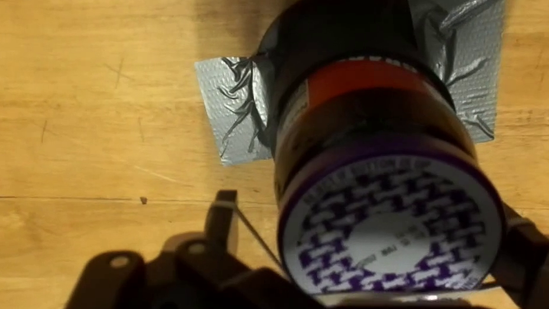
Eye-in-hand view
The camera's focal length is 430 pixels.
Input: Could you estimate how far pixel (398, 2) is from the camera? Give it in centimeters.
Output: 21.6
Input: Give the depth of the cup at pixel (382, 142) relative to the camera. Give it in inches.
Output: 4.7
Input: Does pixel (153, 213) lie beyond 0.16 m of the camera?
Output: Yes
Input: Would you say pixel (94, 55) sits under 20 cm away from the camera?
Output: No
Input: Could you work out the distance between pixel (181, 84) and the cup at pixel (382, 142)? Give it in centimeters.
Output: 15.9
